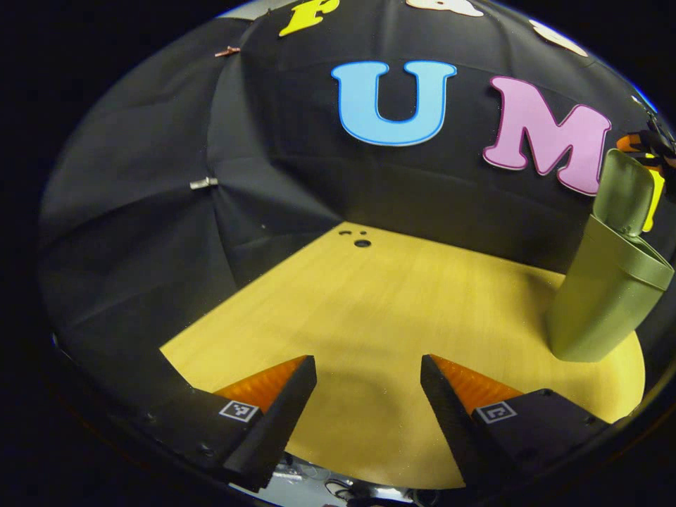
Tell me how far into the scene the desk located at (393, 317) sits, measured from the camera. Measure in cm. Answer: ~42 cm
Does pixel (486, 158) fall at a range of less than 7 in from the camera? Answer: Nope
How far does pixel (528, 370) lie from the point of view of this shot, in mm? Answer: ~249 mm
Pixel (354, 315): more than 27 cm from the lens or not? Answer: Yep
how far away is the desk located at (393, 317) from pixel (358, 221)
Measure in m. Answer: ~0.46 m
